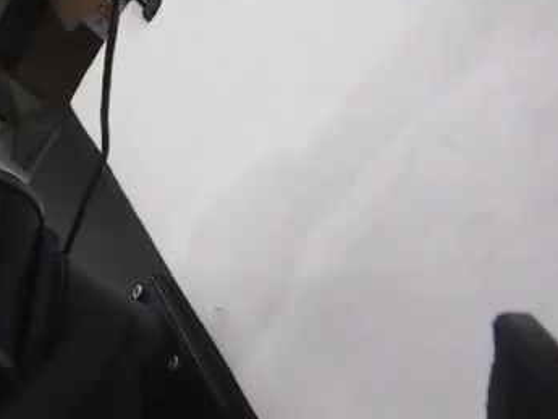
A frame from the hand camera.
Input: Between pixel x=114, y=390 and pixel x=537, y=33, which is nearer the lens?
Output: pixel x=114, y=390
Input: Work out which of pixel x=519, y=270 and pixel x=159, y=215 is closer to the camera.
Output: pixel x=519, y=270
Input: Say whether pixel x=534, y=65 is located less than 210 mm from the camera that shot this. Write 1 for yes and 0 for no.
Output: 0
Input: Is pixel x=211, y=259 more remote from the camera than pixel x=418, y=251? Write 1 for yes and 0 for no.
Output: 1
